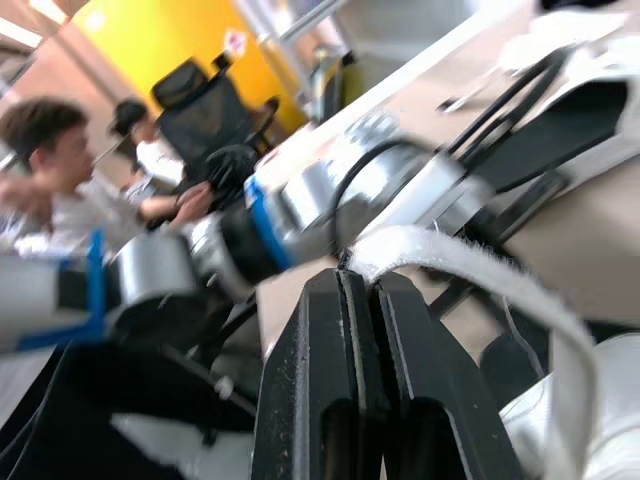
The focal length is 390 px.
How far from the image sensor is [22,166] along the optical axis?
0.967m

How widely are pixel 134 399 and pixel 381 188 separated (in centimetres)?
82.9

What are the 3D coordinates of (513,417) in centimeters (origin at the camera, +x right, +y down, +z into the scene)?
(9.0, 7.9, 18.0)

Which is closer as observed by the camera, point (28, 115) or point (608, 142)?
point (608, 142)

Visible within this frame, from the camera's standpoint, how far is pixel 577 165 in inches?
10.90

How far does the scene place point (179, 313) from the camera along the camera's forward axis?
0.285m

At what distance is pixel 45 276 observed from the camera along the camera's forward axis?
25.0 cm

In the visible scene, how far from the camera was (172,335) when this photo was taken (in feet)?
0.985

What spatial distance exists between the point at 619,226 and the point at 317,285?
0.250 meters

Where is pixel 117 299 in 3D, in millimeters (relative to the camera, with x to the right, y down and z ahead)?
(-135, 37, 265)

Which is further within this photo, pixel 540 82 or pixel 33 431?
pixel 33 431

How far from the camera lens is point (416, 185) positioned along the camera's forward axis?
14.9 cm

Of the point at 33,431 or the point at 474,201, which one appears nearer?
the point at 474,201

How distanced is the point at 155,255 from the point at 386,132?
7.04 inches

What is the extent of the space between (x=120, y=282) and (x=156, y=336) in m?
0.051

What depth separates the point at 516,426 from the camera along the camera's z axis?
0.570ft

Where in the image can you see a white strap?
(471, 271)

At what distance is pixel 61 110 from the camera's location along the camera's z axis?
959 mm
